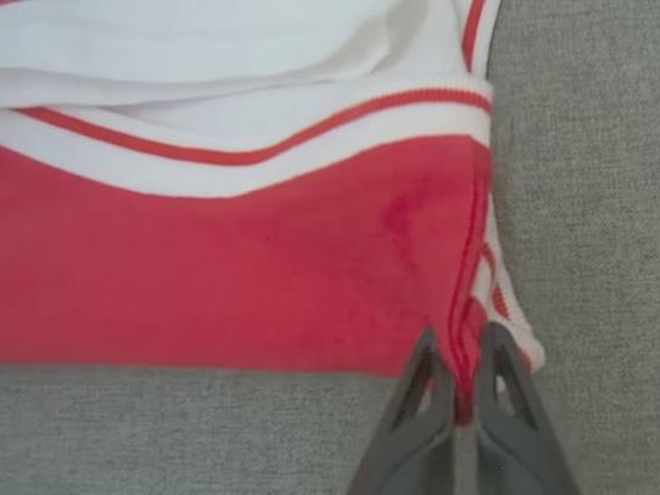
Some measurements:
Answer this for the image: pixel (219,71) closer to the camera than pixel (611,264)?
Answer:
no
Answer this for the image: pixel (378,106) closer to the camera than pixel (116,278)?
Answer:
yes
Distance of pixel (191,318) from the lens (metres)? Roughly is fine.
Answer:
0.15 m
Tell me the distance from the viewpoint to pixel (584,109). (Unit: metres) Roughly is fine.
Answer:
0.14 m
Give the depth of pixel (299,287) relative to the camera. (Unit: metres) Roughly is fine.
Answer:
0.15 m
How far would I have to move to get from pixel (116,278) to pixel (219,71) in a straight line (metres)? Roughly is fine.
Answer:
0.06 m
Length of the straight line joining pixel (378,106) and pixel (191,318) (metres)? Roughly is fine.
Answer:
0.07 m
